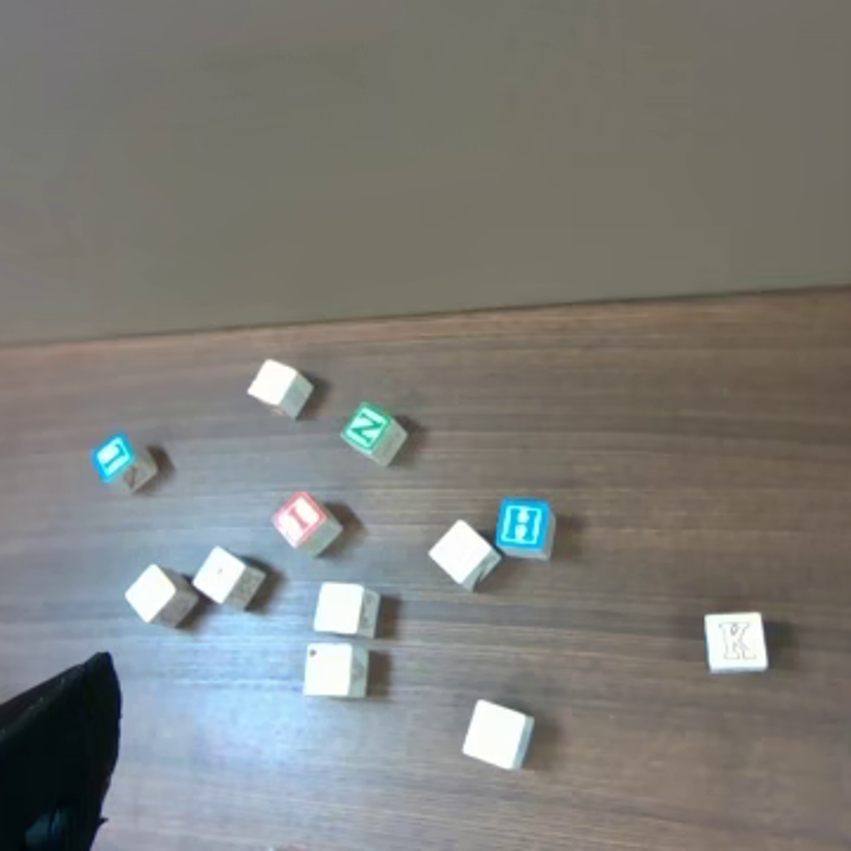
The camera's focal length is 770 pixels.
Input: Calling sorted(objects, key=lambda o: o.y) on pixel coordinates with y pointing down, which is last, the green-topped cube at (x=372, y=433) or the cream cube at (x=499, y=733)?
Output: the cream cube
Input: If y counts upward from the bottom of the image, does max(y of the cream cube at (x=499, y=733), y of the green-topped cube at (x=372, y=433)) equal the y of the cream cube at (x=499, y=733)?
Output: no
